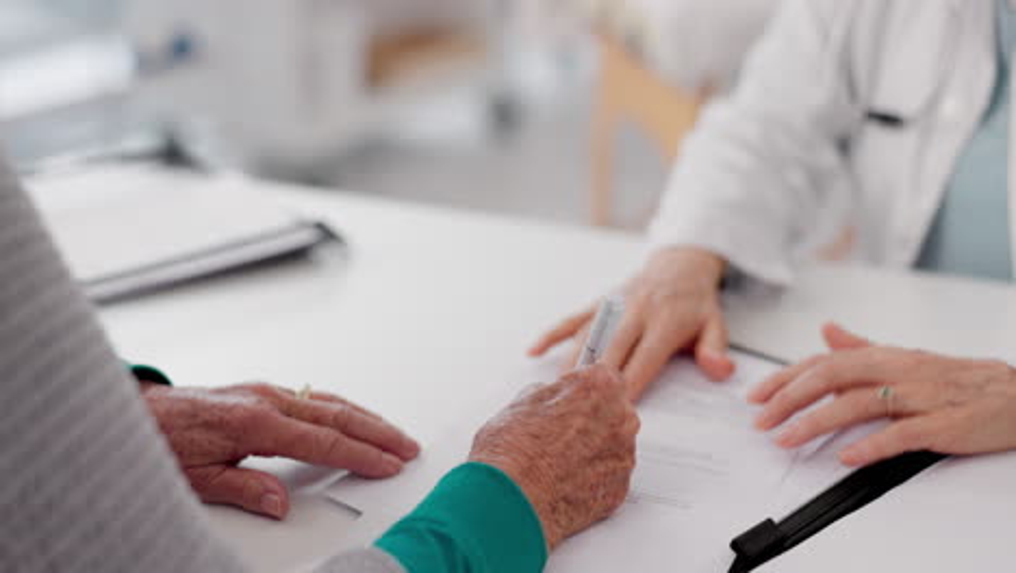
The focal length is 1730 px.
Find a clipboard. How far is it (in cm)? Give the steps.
Location: (213, 261)
Endpoints: (87, 294), (337, 233)
Size in pixels = √((337 − 87)² + (294 − 233)²) = 257 px
True size ≈ 23.0 cm
Depth = focal length × true size ÷ size in pixels = 1730 × 23.0 ÷ 257 = 154.8 cm
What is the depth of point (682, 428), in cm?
130.5
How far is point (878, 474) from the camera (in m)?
1.25
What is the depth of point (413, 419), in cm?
132.7
